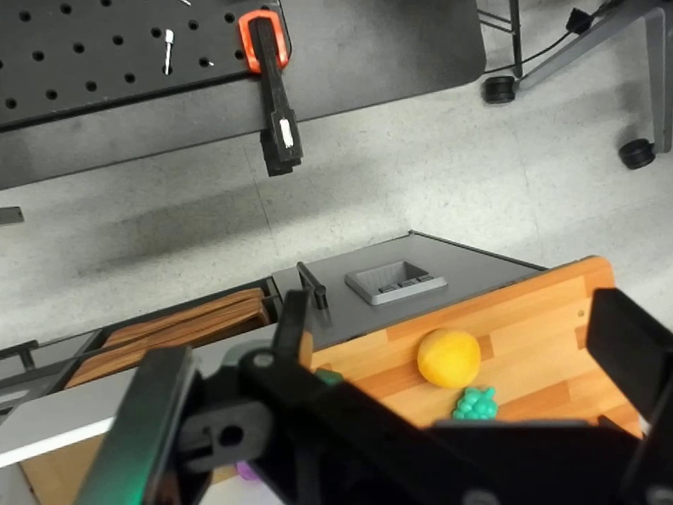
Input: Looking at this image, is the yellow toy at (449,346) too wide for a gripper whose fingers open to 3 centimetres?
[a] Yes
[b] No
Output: a
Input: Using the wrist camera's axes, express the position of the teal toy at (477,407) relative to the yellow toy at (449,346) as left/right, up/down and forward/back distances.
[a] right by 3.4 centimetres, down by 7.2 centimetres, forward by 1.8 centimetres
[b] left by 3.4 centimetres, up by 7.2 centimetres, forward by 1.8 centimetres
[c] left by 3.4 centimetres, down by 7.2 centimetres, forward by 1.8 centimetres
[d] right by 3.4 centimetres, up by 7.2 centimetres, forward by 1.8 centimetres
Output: a
